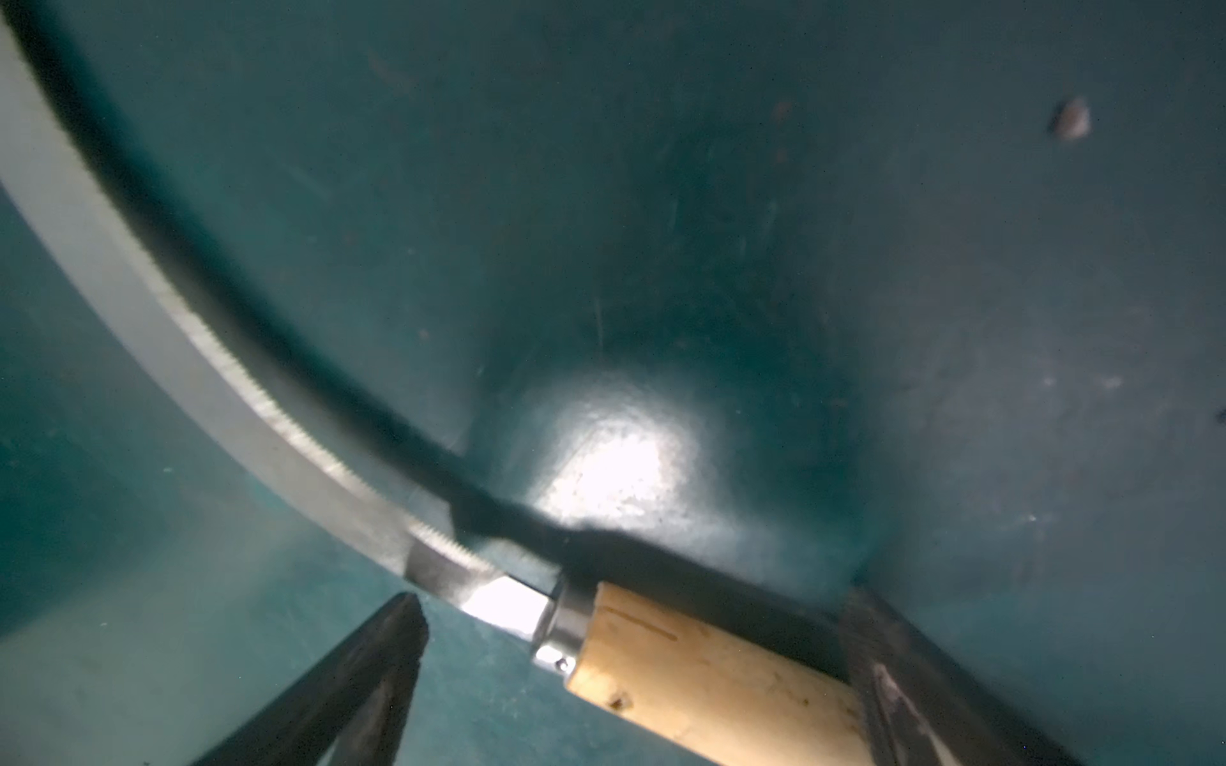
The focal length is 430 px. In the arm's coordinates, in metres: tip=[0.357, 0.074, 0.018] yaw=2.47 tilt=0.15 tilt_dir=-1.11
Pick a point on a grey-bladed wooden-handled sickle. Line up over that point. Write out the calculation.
Grey-bladed wooden-handled sickle: at (742, 706)
Where the gripper would land: (617, 623)
Error right in the picture ≈ 0.026 m
Error up in the picture ≈ -0.005 m
Picture right, in the arm's axes = (cos(yaw), sin(yaw)) = (cos(2.47), sin(2.47)) = (-0.783, 0.622)
Picture up, in the arm's axes = (-sin(yaw), cos(yaw)) = (-0.622, -0.783)
Move = error right * picture right + error up * picture up = 0.026 * (-0.783, 0.622) + (-0.005) * (-0.622, -0.783) = (-0.017, 0.020) m
Target = tip + move = (0.357, 0.074) + (-0.017, 0.020) = (0.340, 0.094) m
Length of the move = sqrt((-0.017)^2 + 0.020^2) = 0.026 m
Lined up to begin with (within 0.02 m)? 0.026 >= 0.02, so no
